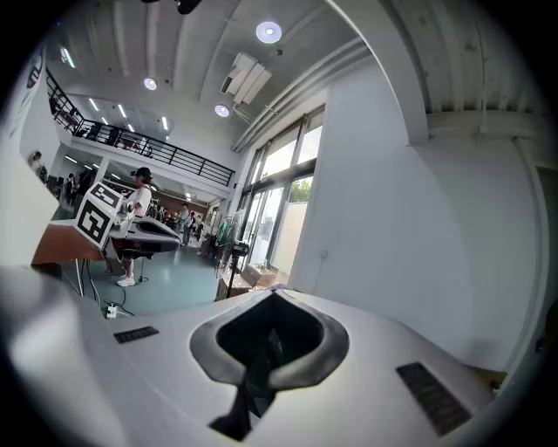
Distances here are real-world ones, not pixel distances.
Measured point to point, the spot at 322,253 and the spot at 297,147 are 244 centimetres apart.
In this image, the depth of the spot at 383,257 is roughly 87 centimetres.
Looking at the spot at 322,253 and the spot at 199,159, what sits nearer the lens is the spot at 322,253.
The distance from the camera to the spot at 248,157 exceeds that to the spot at 297,147 by 198 centimetres.
From the lens, the spot at 207,207 is about 553 centimetres away.
The camera is separated from the spot at 185,202 by 514 centimetres.
The vector from the spot at 185,202 to the spot at 199,159 has a length of 205 centimetres.
